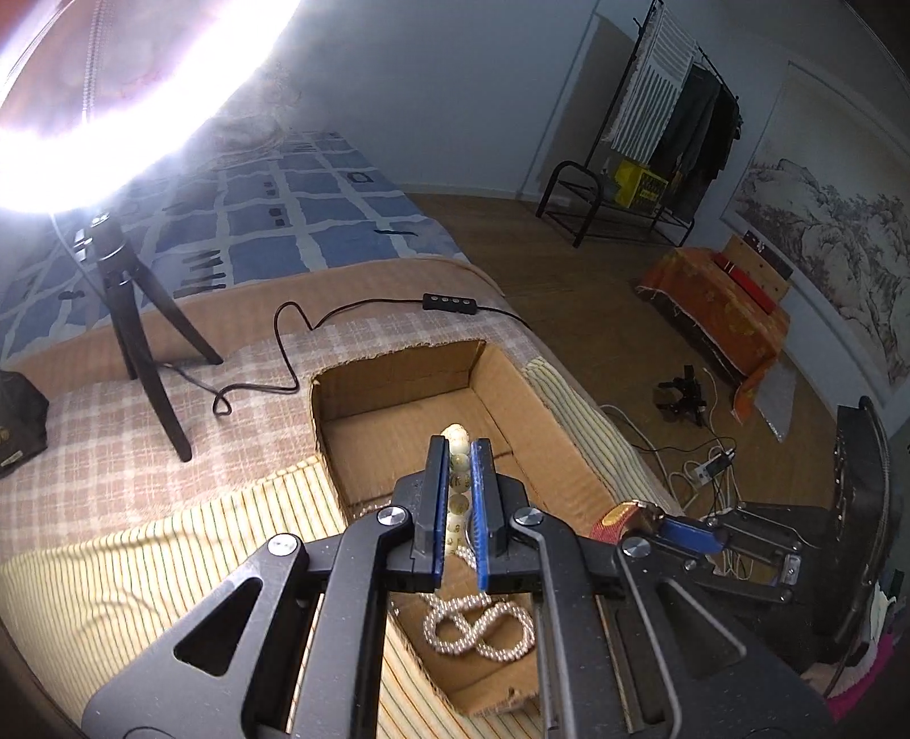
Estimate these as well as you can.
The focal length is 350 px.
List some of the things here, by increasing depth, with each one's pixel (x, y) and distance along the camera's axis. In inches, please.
1. cardboard box: [375, 419]; 11.7 in
2. yellow striped cloth: [603, 448]; 13.3 in
3. black inline cable controller: [466, 306]; 17.5 in
4. black tripod: [691, 403]; 35.0 in
5. orange tablecloth: [752, 339]; 41.2 in
6. yellow plastic crate: [641, 190]; 65.4 in
7. black clothes rack: [604, 218]; 83.4 in

